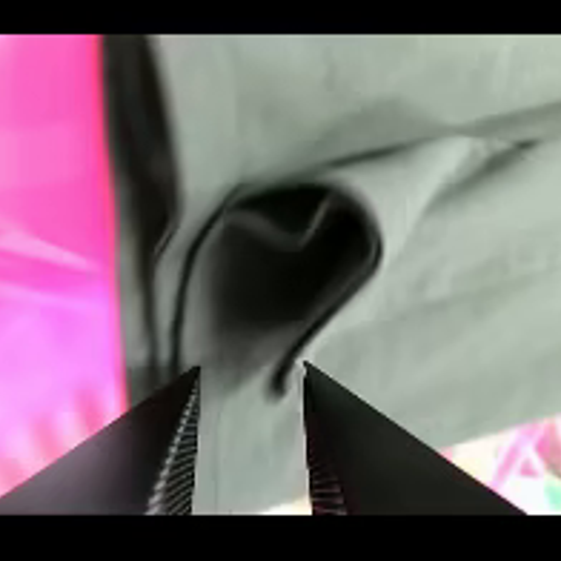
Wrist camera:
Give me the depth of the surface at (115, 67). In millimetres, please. about 183 millimetres
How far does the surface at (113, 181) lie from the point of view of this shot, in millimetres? about 190 millimetres
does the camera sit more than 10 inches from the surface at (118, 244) no
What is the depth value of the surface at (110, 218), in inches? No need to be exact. about 8 inches
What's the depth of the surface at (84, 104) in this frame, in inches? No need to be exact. about 7 inches
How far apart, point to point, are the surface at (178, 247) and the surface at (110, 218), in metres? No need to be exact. about 0.02 metres
